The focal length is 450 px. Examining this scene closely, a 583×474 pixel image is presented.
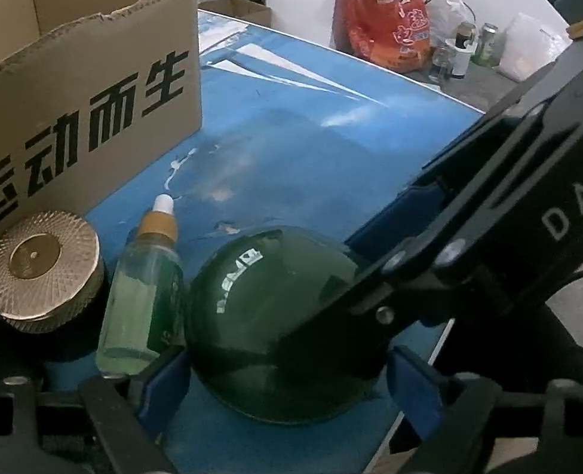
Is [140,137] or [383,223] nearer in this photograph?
[383,223]

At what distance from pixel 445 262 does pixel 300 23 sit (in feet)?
4.87

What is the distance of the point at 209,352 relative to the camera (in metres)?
0.14

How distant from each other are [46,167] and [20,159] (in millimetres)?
19

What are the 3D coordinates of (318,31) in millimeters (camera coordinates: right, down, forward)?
(91, -677, 1361)

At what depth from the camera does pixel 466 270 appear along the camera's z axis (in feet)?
0.28

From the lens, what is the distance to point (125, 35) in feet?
0.64

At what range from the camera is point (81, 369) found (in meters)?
0.18

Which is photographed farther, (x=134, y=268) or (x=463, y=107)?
(x=463, y=107)

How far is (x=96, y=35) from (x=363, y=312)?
6.72 inches

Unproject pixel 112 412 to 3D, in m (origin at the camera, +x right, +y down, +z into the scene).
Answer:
(-0.037, 0.036, 0.082)

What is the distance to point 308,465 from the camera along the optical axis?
0.532 ft

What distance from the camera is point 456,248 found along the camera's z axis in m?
0.09

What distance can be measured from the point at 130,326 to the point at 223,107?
0.20 m

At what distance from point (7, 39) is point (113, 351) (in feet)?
1.08

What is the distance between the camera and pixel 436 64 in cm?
136.6

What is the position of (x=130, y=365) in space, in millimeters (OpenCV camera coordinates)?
(-62, 50, 160)

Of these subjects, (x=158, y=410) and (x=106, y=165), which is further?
(x=106, y=165)

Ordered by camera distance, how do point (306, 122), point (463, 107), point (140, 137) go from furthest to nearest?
point (463, 107), point (306, 122), point (140, 137)

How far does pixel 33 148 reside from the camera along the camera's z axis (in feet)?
0.59

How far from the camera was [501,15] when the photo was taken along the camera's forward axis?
1400mm

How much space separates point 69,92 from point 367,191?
0.18 m

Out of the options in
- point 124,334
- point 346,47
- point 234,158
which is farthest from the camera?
point 346,47
